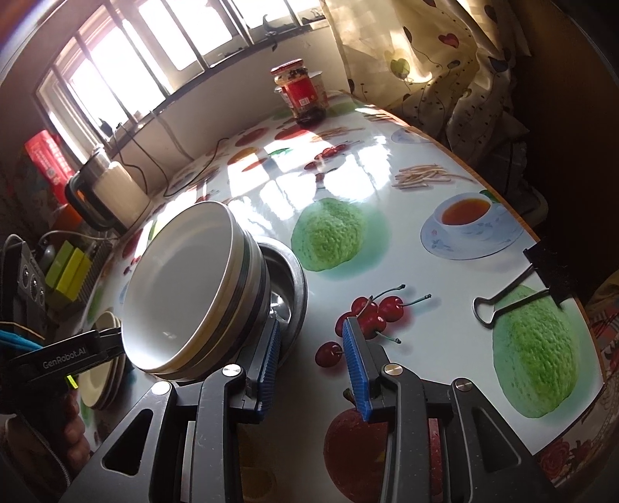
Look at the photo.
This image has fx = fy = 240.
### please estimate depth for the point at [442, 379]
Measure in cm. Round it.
11

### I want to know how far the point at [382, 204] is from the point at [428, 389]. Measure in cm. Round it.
17

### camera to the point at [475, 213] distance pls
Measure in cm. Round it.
16

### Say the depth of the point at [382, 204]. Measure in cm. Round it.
21

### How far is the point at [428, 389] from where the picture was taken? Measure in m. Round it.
0.07

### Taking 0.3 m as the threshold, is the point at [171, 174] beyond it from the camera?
Yes

